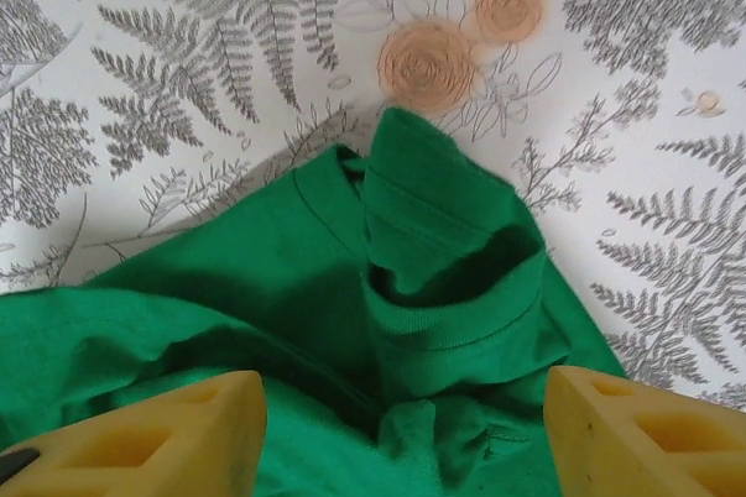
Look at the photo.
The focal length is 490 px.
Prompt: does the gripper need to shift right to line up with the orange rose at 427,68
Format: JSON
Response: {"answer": true}

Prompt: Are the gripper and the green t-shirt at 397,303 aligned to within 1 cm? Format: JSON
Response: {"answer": false}

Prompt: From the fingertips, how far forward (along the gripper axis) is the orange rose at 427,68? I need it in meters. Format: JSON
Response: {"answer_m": 0.135}

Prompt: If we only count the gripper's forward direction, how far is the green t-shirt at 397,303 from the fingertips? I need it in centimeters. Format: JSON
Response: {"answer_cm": 6.0}

